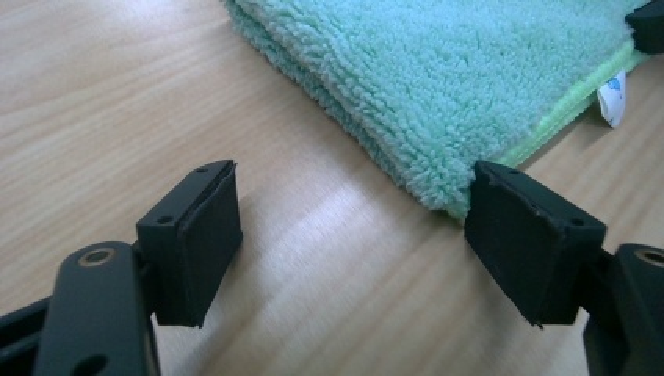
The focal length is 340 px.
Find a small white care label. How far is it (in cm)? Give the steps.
Pixel: (611, 93)
Edges: (611, 79), (611, 126)
Span in the image = 126 - 79 = 47 px
Actual span ≈ 1.7 cm
Distance = focal length * actual span / span in the image = 340 * 1.7 / 47 = 12.3 cm
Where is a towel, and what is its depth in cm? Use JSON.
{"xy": [453, 82], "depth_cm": 9.8}
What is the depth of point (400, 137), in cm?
9.1
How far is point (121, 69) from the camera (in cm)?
13.1
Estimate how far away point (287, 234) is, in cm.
10.4
